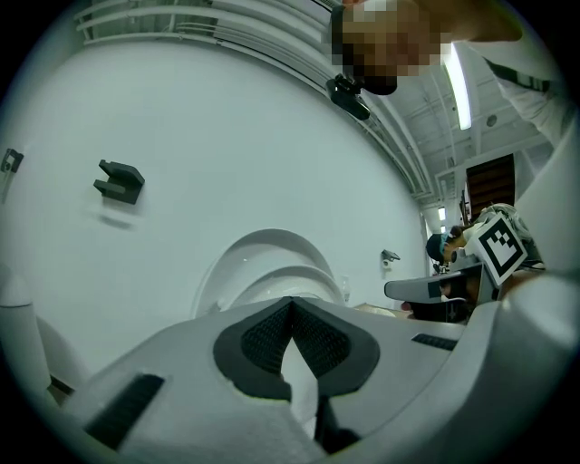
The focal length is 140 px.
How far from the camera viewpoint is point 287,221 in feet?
2.023

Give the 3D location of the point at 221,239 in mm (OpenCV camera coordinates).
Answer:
(-241, 33, 461)

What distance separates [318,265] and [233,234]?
321 mm

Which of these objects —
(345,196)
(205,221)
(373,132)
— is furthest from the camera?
(373,132)

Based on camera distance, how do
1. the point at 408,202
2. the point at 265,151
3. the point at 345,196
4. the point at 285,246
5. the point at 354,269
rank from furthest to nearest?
the point at 408,202 → the point at 345,196 → the point at 354,269 → the point at 265,151 → the point at 285,246

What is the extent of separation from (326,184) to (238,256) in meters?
0.726

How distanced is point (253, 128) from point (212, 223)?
1.781ft

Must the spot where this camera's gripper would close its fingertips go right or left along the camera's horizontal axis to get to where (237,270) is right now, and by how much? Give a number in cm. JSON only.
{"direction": "left", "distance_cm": 10.8}

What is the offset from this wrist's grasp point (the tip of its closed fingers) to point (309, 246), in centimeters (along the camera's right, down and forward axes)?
(4.6, -1.2, 24.9)

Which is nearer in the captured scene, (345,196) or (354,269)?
(354,269)

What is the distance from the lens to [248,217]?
1.734ft

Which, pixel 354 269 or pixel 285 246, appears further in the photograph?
pixel 354 269

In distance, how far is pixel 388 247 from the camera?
3.755ft

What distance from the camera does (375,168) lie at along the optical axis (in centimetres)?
135.6

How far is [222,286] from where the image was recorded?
22.0 cm

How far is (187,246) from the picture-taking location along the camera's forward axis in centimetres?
39.6

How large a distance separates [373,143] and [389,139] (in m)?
0.223

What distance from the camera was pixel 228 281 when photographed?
0.233 metres

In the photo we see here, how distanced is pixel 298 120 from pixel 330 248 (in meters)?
0.885

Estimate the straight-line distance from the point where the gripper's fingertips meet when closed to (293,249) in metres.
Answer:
0.239

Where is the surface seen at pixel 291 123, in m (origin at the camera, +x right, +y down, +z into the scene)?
(0.015, -0.700, 0.765)

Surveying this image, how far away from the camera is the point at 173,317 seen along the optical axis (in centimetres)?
32.4

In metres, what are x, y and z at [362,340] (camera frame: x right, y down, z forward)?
(0.033, 0.050, 0.048)

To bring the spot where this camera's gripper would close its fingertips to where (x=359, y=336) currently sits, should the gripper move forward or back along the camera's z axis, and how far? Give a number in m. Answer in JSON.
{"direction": "back", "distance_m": 0.059}

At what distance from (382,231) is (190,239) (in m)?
1.406

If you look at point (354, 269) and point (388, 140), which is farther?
point (388, 140)

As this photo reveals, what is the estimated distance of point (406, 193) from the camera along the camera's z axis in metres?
2.029
